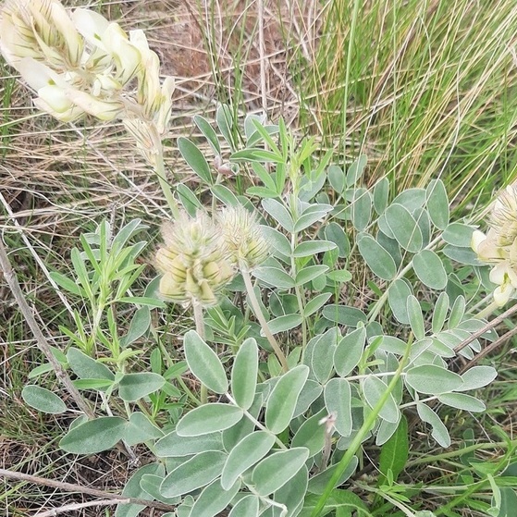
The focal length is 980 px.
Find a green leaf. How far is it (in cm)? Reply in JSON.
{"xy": [245, 374], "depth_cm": 39.5}
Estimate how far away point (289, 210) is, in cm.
47.3
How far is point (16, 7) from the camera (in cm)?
36.1
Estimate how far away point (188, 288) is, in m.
0.368
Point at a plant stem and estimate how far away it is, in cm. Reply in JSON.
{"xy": [263, 319], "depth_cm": 42.4}
